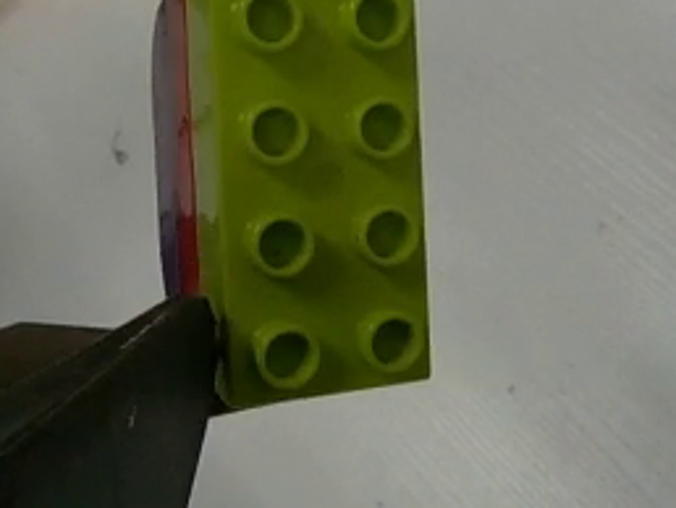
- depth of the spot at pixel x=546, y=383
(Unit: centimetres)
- 37.1 centimetres
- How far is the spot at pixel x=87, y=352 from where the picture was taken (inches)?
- 4.9 inches
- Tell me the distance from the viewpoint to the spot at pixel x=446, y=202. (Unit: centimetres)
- 40.0 centimetres
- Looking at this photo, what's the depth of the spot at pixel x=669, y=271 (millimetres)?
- 346 millimetres
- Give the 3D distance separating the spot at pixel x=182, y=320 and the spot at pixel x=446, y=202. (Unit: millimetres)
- 267 millimetres
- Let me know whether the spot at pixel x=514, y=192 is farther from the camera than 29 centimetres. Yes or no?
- yes
